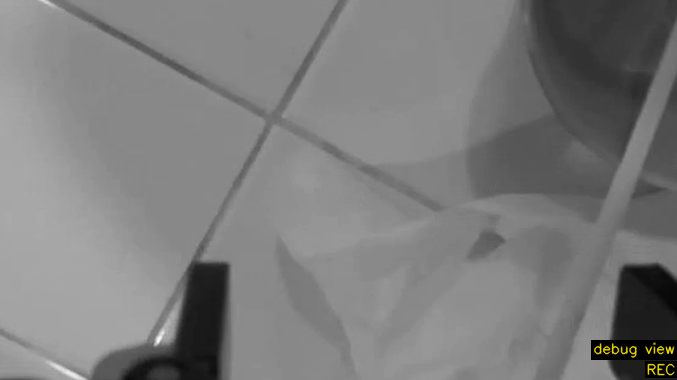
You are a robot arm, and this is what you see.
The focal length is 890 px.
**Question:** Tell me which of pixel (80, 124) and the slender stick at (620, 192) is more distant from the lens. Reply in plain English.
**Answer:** Pixel (80, 124) is the farther one.

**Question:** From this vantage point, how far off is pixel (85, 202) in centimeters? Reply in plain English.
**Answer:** Looks like 27.6 cm.

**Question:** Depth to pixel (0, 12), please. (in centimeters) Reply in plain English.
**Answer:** 25.8 cm or so.

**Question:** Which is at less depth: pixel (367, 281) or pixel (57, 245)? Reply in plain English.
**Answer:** I'd say pixel (367, 281).

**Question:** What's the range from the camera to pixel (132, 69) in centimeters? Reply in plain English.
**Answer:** Roughly 26.2 cm from the viewpoint.

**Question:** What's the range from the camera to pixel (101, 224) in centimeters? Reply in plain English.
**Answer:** Roughly 27.8 cm from the viewpoint.

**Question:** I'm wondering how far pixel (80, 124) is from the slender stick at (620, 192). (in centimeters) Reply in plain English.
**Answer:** Somewhere around 15.8 cm.

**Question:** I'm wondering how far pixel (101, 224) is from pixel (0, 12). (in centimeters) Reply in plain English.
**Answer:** Around 7.2 cm.

